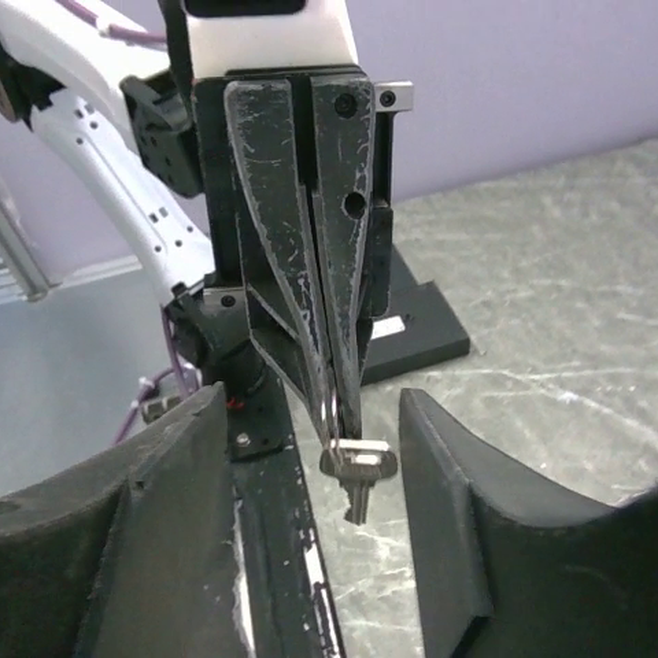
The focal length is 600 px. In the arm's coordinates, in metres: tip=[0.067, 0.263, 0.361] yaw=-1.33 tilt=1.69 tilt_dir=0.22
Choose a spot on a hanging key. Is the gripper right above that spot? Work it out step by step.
Hanging key: pixel (365, 468)
Where the gripper would land: below the picture
Error right in the picture ≈ 0.009 m
Error up in the picture ≈ 0.010 m
Picture right, in the arm's axes = (cos(yaw), sin(yaw)) = (cos(-1.33), sin(-1.33)) = (0.238, -0.971)
Picture up, in the arm's axes = (-sin(yaw), cos(yaw)) = (0.971, 0.238)
Move = error right × picture right + error up × picture up = 0.009 × (0.238, -0.971) + 0.010 × (0.971, 0.238) = (0.012, -0.006) m
New position = tip + move = (0.067, 0.263) + (0.012, -0.006) = (0.079, 0.257) m
Distance to move = √(0.012² + (-0.006)²) = 0.013 m
Lined up (within 0.02 m)? 0.013 < 0.02, so yes
